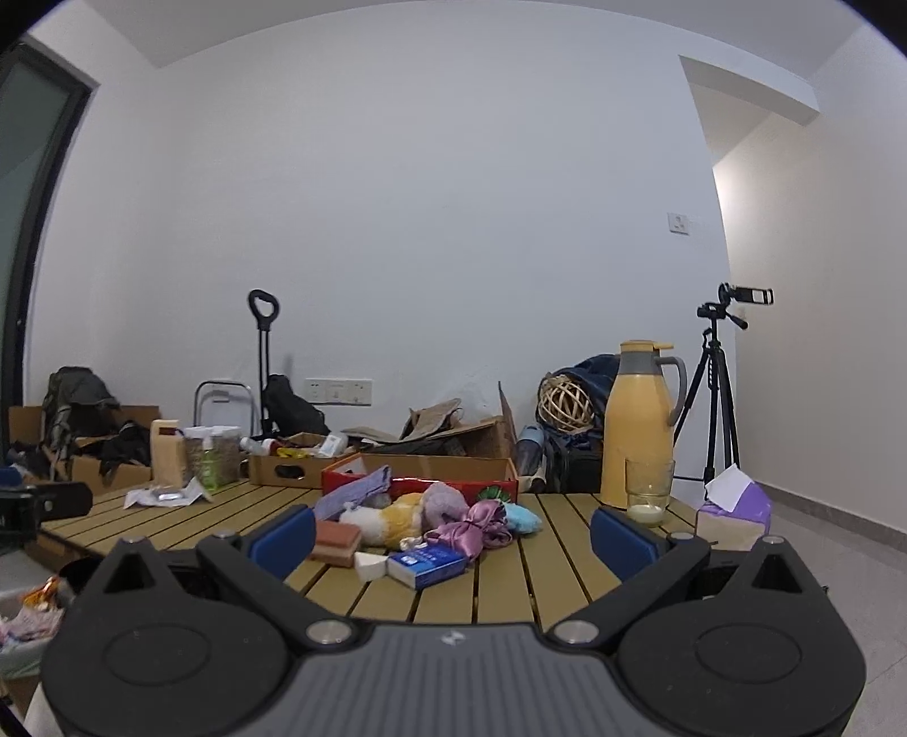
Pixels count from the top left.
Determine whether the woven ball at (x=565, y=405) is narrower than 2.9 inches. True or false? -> false
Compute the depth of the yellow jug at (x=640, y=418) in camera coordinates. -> 27.7 inches
